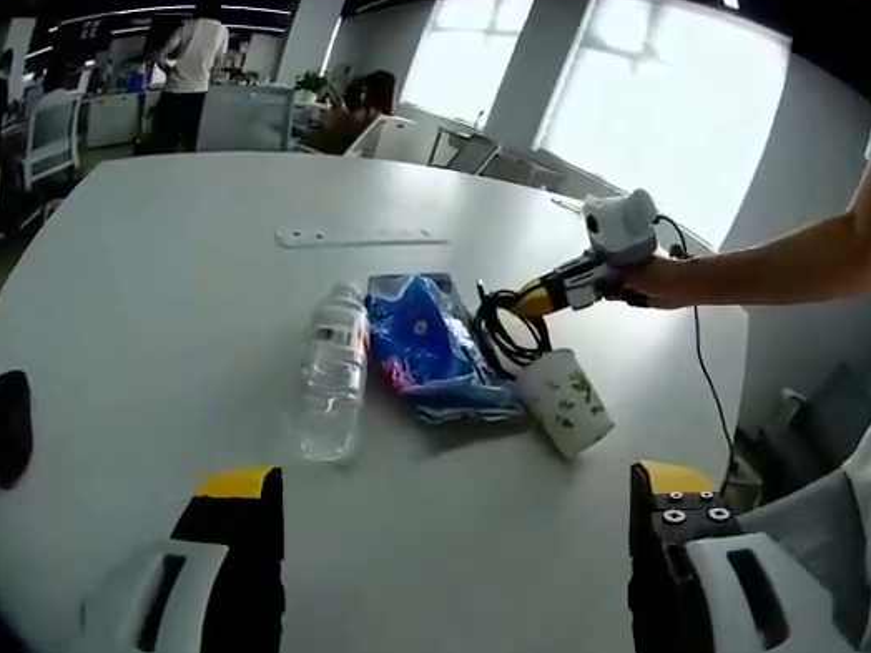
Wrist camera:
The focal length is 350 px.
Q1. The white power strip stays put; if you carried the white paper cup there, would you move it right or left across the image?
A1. left

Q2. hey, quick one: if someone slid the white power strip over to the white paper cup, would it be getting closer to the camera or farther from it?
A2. closer

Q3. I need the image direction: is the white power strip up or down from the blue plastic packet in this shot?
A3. up

